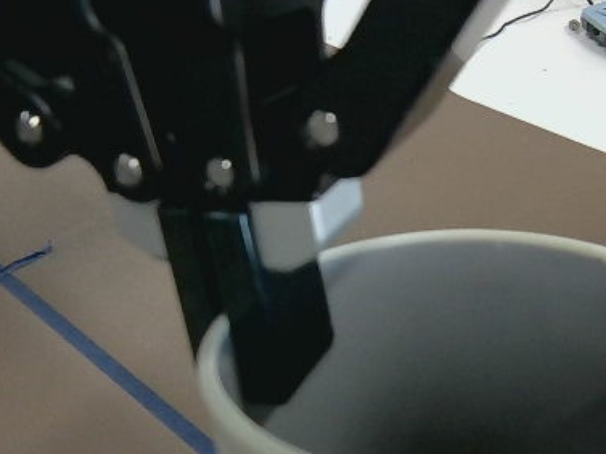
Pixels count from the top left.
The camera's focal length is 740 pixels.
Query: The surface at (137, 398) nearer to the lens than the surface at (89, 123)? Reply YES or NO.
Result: NO
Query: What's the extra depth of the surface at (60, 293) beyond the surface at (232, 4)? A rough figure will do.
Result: approx. 38 cm
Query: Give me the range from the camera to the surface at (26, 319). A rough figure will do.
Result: approx. 48 cm
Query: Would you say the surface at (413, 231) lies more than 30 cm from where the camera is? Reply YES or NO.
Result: YES
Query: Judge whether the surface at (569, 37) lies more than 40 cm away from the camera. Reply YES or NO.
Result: YES
